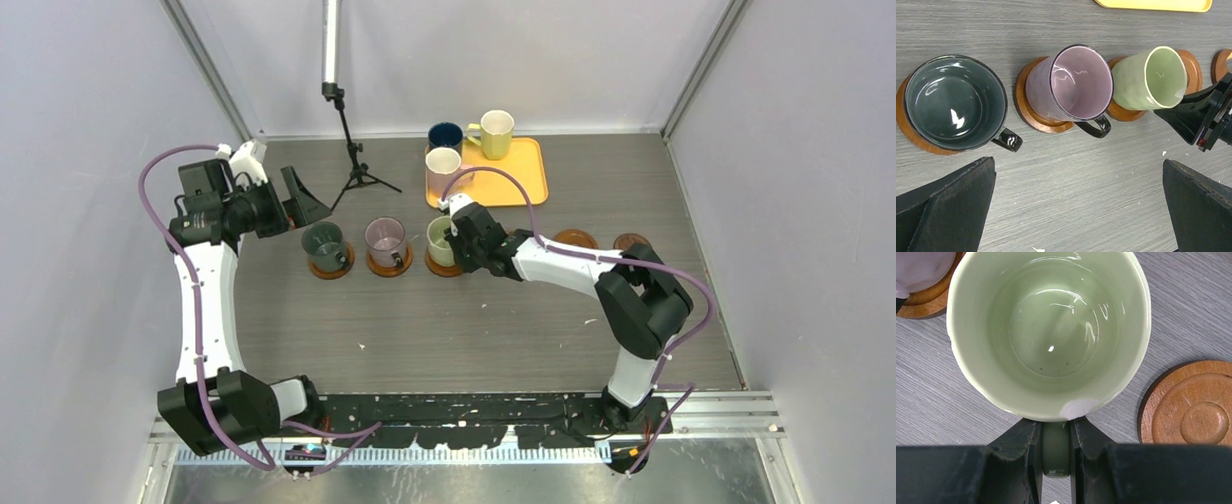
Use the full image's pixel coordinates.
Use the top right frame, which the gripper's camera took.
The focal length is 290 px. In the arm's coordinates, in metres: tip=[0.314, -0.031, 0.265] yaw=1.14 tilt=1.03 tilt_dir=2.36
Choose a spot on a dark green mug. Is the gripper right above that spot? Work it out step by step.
Dark green mug: at (956, 102)
Where the gripper would land: (980, 152)
Offset right in the picture: about -0.033 m
Offset up in the picture: about 0.060 m
Picture right, in the arm's axes = (cos(yaw), sin(yaw)) = (cos(1.14), sin(1.14)) = (0.418, 0.909)
Picture up, in the arm's axes = (-sin(yaw), cos(yaw)) = (-0.909, 0.418)
Move = offset right * picture right + offset up * picture up = -0.033 * (0.418, 0.909) + 0.060 * (-0.909, 0.418) = (-0.068, -0.005) m
New position = tip + move = (0.314, -0.031) + (-0.068, -0.005) = (0.246, -0.036) m
Distance to move = sqrt((-0.068)^2 + (-0.005)^2) = 0.068 m
Lined up (within 0.02 m)? 0.068 >= 0.02, so no
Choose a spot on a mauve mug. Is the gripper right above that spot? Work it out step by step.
Mauve mug: at (1070, 89)
Where the gripper would land: (980, 152)
Offset right in the picture: about 0.119 m
Offset up in the picture: about 0.090 m
Picture right, in the arm's axes = (cos(yaw), sin(yaw)) = (cos(1.14), sin(1.14)) = (0.418, 0.909)
Picture up, in the arm's axes = (-sin(yaw), cos(yaw)) = (-0.909, 0.418)
Move = offset right * picture right + offset up * picture up = 0.119 * (0.418, 0.909) + 0.090 * (-0.909, 0.418) = (-0.032, 0.146) m
New position = tip + move = (0.314, -0.031) + (-0.032, 0.146) = (0.282, 0.115) m
Distance to move = sqrt((-0.032)^2 + 0.146^2) = 0.149 m
Lined up (within 0.02 m)? 0.149 >= 0.02, so no
